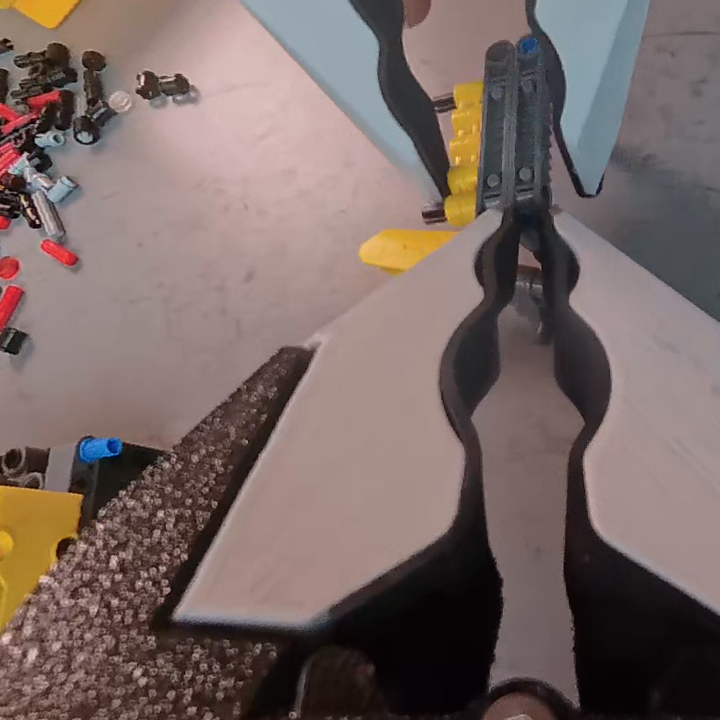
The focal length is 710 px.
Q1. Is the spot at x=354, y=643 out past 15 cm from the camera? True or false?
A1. False

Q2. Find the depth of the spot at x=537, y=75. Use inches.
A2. 6.2 in

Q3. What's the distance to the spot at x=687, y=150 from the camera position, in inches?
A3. 6.7 in

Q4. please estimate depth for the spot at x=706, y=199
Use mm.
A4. 165 mm

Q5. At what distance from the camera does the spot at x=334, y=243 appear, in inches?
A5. 8.7 in

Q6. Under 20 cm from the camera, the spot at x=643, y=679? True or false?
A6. True

